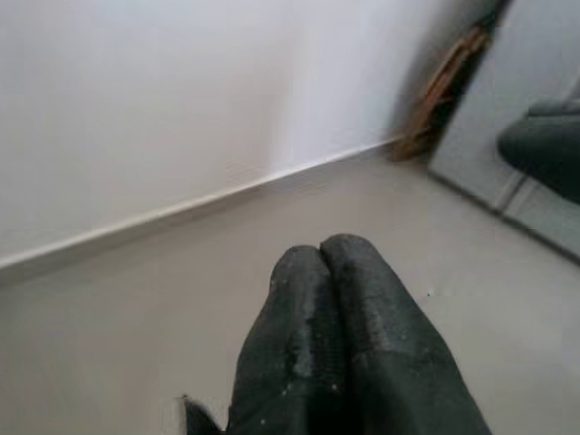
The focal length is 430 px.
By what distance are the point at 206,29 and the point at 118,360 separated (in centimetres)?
66.9

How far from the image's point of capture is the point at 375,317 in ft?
0.213

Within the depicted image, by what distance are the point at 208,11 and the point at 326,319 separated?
2.888 ft

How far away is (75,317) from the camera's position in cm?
86.3

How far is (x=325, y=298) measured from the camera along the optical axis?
0.236 ft

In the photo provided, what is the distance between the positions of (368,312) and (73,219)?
3.074ft

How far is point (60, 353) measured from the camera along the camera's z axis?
82.2 cm

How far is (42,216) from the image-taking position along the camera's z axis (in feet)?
2.742

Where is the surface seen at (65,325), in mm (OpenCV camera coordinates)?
(-441, 212, 851)

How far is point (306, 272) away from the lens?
77mm

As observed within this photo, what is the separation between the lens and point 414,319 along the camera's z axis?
6.5 cm

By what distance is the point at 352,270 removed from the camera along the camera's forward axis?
0.077 meters

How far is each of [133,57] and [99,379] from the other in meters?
0.602

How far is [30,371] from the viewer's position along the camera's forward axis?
803 millimetres

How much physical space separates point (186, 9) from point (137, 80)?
161mm

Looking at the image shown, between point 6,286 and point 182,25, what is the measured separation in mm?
629

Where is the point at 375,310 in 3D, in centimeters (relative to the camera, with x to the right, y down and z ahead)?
(1.3, 1.4, 6.6)

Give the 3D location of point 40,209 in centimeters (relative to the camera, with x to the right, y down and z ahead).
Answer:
(-47.8, -1.5, 82.6)
